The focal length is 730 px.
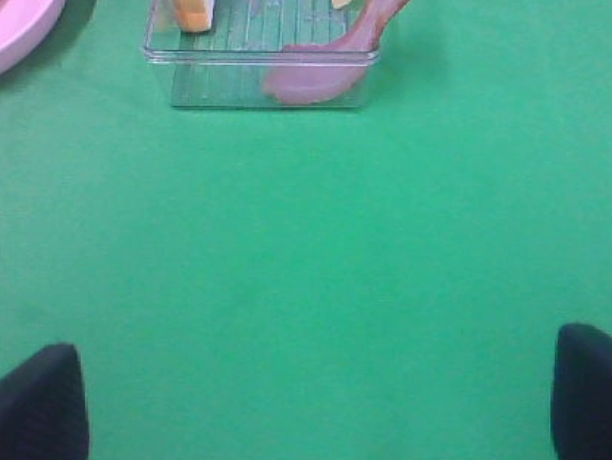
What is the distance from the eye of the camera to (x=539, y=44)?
0.455 m

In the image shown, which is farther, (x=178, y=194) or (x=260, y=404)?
(x=178, y=194)

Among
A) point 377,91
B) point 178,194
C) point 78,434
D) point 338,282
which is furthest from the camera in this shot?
point 377,91

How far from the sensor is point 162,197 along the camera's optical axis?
1.297 feet

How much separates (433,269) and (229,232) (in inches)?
4.18

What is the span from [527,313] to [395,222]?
7.9 centimetres

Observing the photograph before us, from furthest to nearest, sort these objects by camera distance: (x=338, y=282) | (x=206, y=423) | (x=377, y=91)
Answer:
(x=377, y=91) → (x=338, y=282) → (x=206, y=423)

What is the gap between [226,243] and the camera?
14.91 inches

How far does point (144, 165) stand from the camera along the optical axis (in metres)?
0.407

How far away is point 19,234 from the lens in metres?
0.384

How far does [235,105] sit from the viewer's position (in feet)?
1.399

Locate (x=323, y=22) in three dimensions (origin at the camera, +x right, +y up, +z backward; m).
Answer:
(0.011, 0.134, -0.469)

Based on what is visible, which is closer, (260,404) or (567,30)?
(260,404)

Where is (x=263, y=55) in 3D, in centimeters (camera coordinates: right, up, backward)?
(-2.3, 9.3, -38.6)

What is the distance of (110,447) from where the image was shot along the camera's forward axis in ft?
1.065

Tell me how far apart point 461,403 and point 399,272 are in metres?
0.070

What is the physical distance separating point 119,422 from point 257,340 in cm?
7.1

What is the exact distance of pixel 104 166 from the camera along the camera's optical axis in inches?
16.02

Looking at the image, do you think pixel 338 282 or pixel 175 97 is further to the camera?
pixel 175 97

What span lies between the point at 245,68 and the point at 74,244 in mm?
129

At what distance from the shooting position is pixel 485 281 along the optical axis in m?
0.365

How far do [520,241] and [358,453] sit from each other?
137 mm

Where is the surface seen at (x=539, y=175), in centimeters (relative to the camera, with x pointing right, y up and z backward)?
(12.7, 3.0, -40.0)
